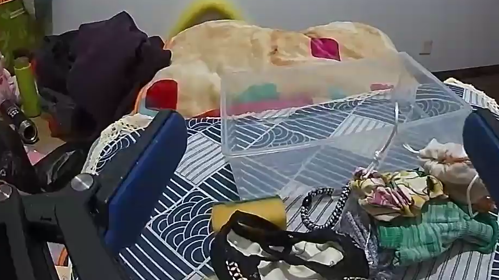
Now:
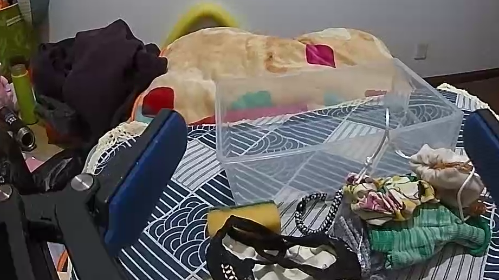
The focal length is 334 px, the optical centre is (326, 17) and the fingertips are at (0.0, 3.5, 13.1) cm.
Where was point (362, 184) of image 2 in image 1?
[370, 178]
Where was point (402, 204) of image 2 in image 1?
[411, 200]
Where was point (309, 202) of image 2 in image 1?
[315, 197]
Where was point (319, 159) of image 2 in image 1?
[326, 153]
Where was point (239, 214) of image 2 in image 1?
[244, 209]
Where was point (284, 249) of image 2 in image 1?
[290, 245]
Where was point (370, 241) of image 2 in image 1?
[378, 238]
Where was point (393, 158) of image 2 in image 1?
[400, 152]
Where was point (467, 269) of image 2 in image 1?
[475, 266]
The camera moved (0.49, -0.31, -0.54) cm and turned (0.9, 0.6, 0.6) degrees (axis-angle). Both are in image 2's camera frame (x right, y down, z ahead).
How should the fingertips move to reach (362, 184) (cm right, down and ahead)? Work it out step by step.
In image 1: (370, 178)
Lens distortion: too large to triangulate
Depth by eye ≈ 25.6 cm
Right of the camera ≈ 3.1 cm
Down from the camera ≈ 14.1 cm
Offset = (right, down, depth) - fingertips = (3.1, 14.1, 25.6) - (0.0, 3.5, 13.1) = (3.1, 10.6, 12.5) cm
Between the fingers? no
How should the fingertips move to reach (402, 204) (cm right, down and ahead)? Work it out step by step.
In image 1: (411, 200)
Lens distortion: too large to triangulate
Depth by eye ≈ 22.9 cm
Right of the camera ≈ 6.0 cm
Down from the camera ≈ 14.8 cm
Offset = (right, down, depth) - fingertips = (6.0, 14.8, 22.9) - (0.0, 3.5, 13.1) = (6.0, 11.3, 9.8) cm
Between the fingers? no
